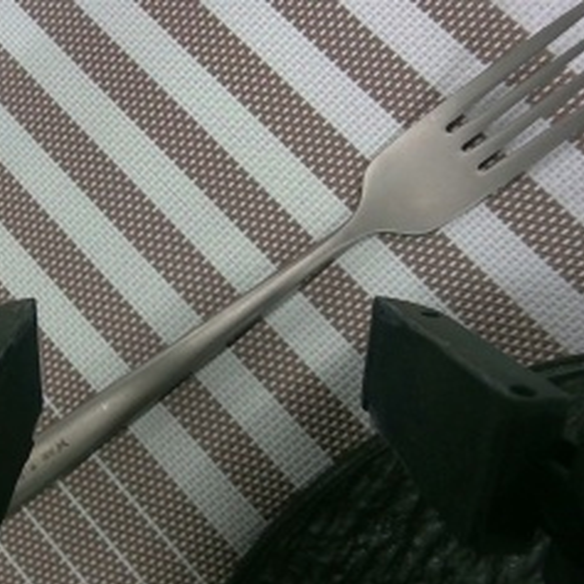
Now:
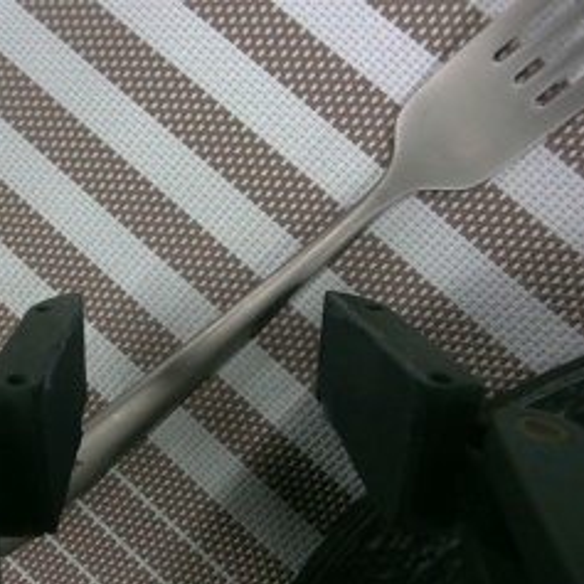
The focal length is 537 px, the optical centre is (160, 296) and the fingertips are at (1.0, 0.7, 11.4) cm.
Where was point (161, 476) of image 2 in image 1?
[137, 465]
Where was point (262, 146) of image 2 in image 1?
[251, 183]
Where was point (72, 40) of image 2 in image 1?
[92, 72]
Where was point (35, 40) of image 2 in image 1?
[61, 68]
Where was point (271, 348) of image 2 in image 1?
[246, 357]
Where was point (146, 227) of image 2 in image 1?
[146, 242]
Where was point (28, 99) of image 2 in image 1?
[51, 119]
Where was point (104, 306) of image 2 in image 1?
[103, 307]
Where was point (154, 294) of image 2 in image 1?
[147, 301]
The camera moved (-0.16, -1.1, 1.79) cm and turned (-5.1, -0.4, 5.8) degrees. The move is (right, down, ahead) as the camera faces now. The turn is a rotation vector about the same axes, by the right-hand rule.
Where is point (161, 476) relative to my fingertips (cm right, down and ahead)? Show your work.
Match in image 1: (137, 465)
Lens distortion: small
Without the rotation = (137, 465) rotated by (5.1, 0.4, -5.8) degrees = (156, 415)
Parallax in y = 415 - 476 = -61 px
Pixels from centre = 415 - 296 = 119 px
Depth = (focal length · move down - pixels from centre · move ahead) / parallax = (537 · (-1.1) - 119 · 1.79) / (-61) = (-590.7 - 213.01) / (-61) = -803.71 / (-61) = 13.2 cm
Right of the camera = (x - centre x) · depth / focal length = (161 - 160) · 13.2 / 537 = 0.0 cm
Down from the camera = (y - centre y) · depth / focal length = (476 - 296) · 13.2 / 537 = 4.4 cm
Offset = (right, down, depth) - fingertips = (0.0, 4.4, 13.2) - (1.0, 0.7, 11.4) = (-1.0, 3.7, 1.8) cm
Between the fingers? no
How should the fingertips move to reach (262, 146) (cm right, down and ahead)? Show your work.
Match in image 1: (251, 183)
Lens distortion: small
Without the rotation = (251, 183) rotated by (5.1, 0.4, -5.8) degrees = (242, 123)
Parallax in y = 123 - 146 = -23 px
Pixels from centre = 123 - 296 = -173 px
Depth = (focal length · move down - pixels from centre · move ahead) / parallax = (537 · (-1.1) - (-173) · 1.79) / (-23) = (-590.7 - (-309.67)) / (-23) = -281.03 / (-23) = 12.2 cm
Right of the camera = (x - centre x) · depth / focal length = (262 - 160) · 12.2 / 537 = 2.3 cm
Down from the camera = (y - centre y) · depth / focal length = (146 - 296) · 12.2 / 537 = -3.4 cm
Offset = (right, down, depth) - fingertips = (2.3, -3.4, 12.2) - (1.0, 0.7, 11.4) = (1.3, -4.1, 0.8) cm
Between the fingers? no
